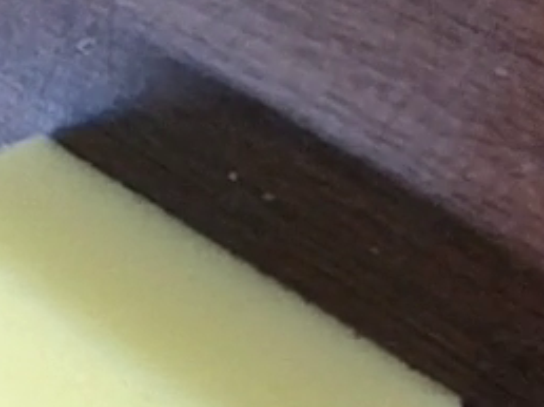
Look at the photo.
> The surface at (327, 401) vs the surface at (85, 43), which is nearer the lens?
The surface at (327, 401).
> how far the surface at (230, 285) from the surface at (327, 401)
2.0 centimeters.
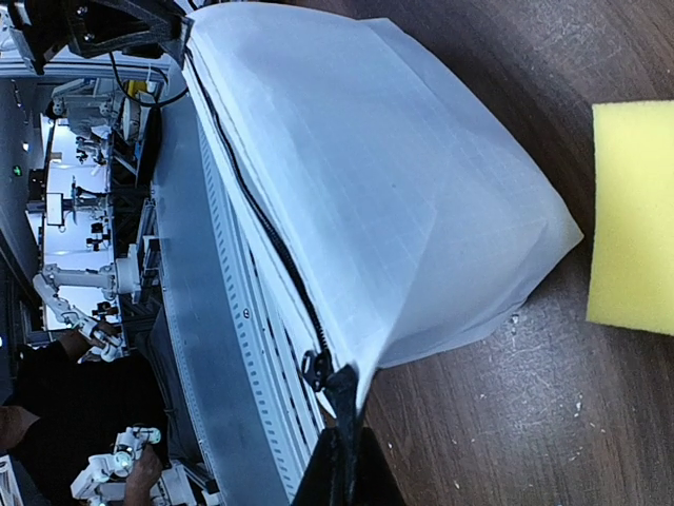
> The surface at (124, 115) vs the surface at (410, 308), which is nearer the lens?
The surface at (410, 308).
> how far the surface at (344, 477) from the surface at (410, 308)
4.0 centimeters.
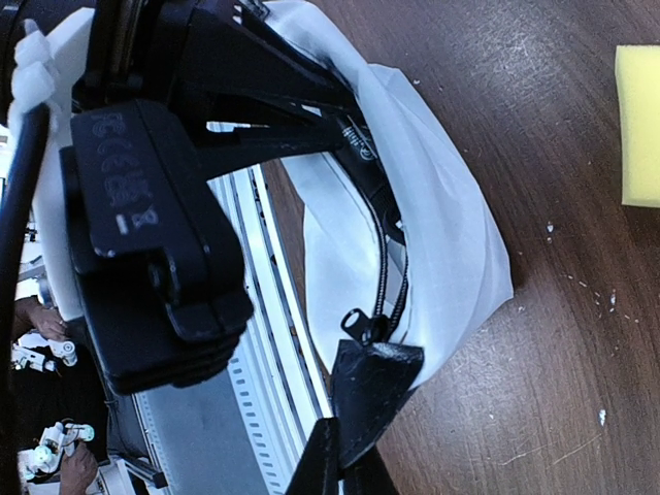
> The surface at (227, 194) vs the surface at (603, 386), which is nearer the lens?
The surface at (603, 386).
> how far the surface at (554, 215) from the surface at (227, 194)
28.9 centimeters.
